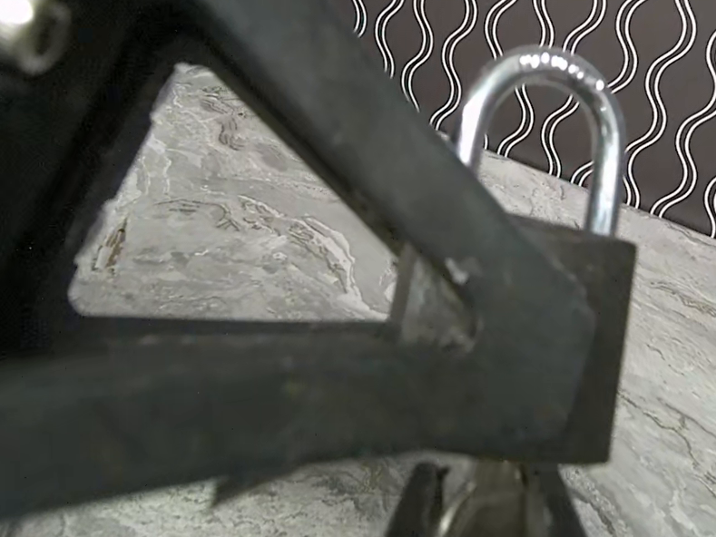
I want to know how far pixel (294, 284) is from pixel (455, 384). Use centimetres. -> Estimated: 35.1 centimetres.
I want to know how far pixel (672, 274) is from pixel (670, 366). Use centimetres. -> Estimated: 9.8 centimetres.
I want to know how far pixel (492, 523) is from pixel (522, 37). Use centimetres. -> Estimated: 53.6 centimetres.
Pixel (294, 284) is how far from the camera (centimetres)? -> Close to 41.4 centimetres.
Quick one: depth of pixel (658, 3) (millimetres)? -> I'd estimate 465 millimetres.
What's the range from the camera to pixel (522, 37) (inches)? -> Its depth is about 21.6 inches.
